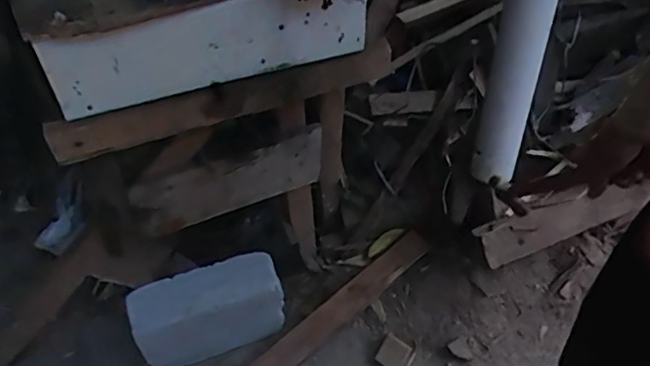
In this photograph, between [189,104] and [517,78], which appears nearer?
[189,104]

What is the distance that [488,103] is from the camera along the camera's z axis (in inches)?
43.32

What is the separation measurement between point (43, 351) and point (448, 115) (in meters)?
1.02

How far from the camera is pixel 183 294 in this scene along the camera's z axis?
3.527 feet

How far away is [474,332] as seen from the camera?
1.22m

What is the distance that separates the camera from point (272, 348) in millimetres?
1168

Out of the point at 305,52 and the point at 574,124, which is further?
the point at 574,124

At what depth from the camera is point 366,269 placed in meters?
1.27

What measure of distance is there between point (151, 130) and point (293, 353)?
0.58m

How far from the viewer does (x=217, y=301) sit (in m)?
1.06

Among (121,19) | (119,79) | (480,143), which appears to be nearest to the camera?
(121,19)

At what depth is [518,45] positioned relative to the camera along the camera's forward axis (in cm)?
102.0

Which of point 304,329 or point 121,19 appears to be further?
point 304,329

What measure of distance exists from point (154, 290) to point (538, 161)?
0.84 m

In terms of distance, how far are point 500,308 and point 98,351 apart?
35.16 inches

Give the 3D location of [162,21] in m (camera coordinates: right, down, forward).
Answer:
(-0.203, -0.202, 0.727)

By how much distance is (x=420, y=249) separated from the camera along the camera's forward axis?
1280 millimetres

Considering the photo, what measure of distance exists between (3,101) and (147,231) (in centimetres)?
57.6

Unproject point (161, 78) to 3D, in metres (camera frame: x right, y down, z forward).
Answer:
(-0.227, -0.146, 0.805)

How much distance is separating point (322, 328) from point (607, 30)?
96.3 cm

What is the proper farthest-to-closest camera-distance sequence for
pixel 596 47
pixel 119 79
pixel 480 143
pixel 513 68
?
pixel 596 47 > pixel 480 143 > pixel 513 68 > pixel 119 79

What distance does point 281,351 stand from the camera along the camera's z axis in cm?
117.2

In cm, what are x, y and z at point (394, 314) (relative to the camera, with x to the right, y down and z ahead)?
(15.1, 28.4, 124.2)
